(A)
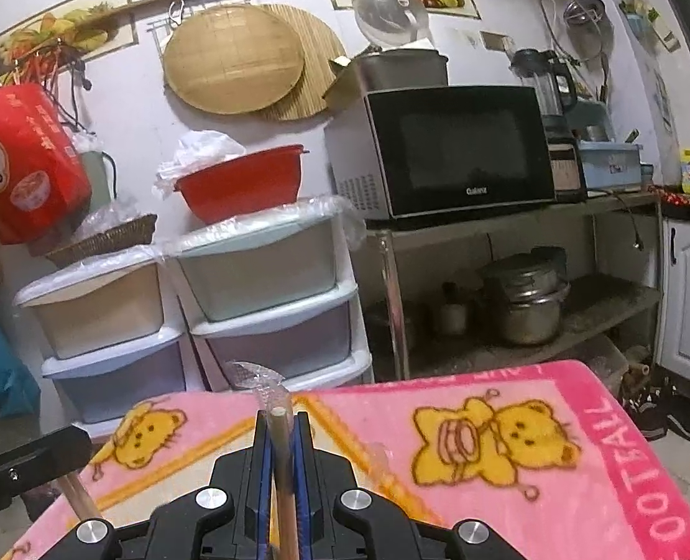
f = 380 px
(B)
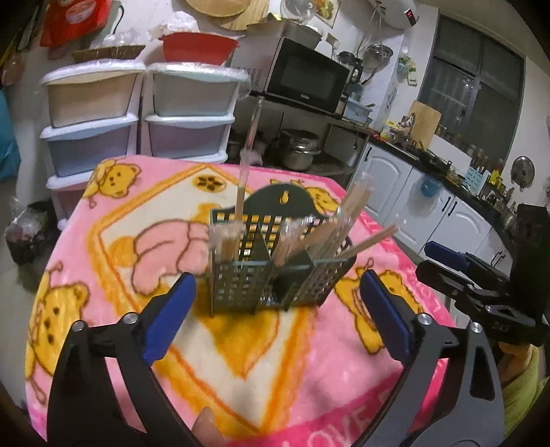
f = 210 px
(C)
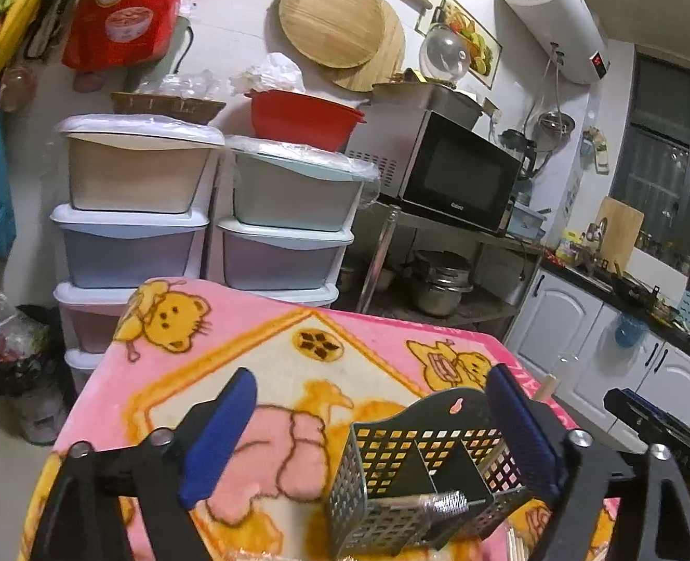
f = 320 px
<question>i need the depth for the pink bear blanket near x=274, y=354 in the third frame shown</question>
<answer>Around 47.5 centimeters</answer>
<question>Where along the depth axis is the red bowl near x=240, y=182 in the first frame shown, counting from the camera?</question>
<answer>Around 69.0 centimeters</answer>
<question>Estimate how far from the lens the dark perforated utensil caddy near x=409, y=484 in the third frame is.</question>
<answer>Around 23.1 centimeters</answer>
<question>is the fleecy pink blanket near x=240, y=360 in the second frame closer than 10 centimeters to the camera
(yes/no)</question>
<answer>No</answer>
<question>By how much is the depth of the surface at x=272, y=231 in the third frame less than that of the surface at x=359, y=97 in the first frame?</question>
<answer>11.4 centimeters</answer>
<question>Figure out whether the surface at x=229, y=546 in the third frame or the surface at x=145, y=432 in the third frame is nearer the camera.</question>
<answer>The surface at x=229, y=546 in the third frame</answer>
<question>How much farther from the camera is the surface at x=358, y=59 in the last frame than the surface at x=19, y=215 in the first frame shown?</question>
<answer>21.7 centimeters</answer>
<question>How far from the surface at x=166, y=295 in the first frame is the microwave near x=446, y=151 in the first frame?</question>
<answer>Around 63.6 centimeters</answer>
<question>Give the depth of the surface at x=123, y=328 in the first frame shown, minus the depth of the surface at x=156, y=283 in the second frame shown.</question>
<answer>40.5 centimeters</answer>
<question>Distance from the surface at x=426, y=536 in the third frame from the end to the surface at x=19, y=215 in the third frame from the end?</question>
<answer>Around 98.5 centimeters</answer>
